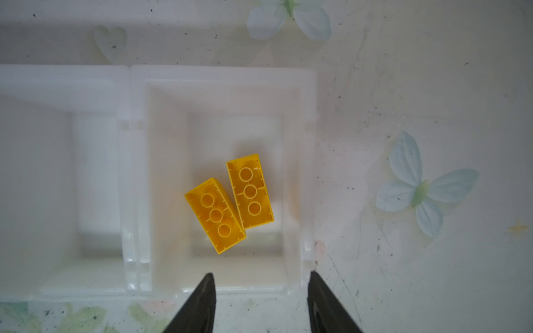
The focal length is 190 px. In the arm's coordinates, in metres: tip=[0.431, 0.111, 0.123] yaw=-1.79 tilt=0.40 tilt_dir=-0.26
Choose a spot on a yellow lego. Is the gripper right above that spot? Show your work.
Yellow lego: pixel (208, 199)
Spot straight below the gripper: (261, 225)
Error right in the image ≈ -0.051 m
Error up in the image ≈ 0.022 m
Image right, in the arm's axes = (cos(yaw), sin(yaw)) = (cos(-1.79), sin(-1.79)) = (-0.217, -0.976)
Image up, in the arm's axes = (-sin(yaw), cos(yaw)) = (0.976, -0.217)
Move = error right · image right + error up · image up = -0.051 · (-0.217, -0.976) + 0.022 · (0.976, -0.217) = (0.033, 0.045) m
Goal = tip + move = (0.431, 0.111) + (0.033, 0.045) = (0.464, 0.156) m
Length of the move = √(0.033² + 0.045²) = 0.056 m
Lined up (within 0.02 m)? 0.056 ≥ 0.02, so no
